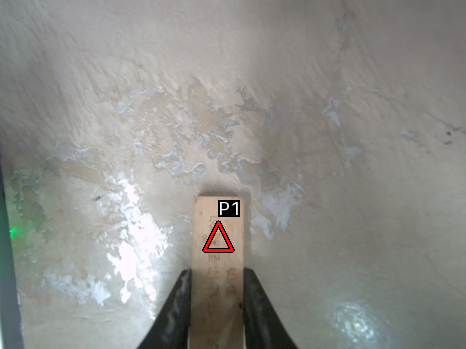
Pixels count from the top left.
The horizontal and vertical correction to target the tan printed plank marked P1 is 0.001 meters right and 0.020 meters up.
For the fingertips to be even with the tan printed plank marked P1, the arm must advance 0.008 meters.
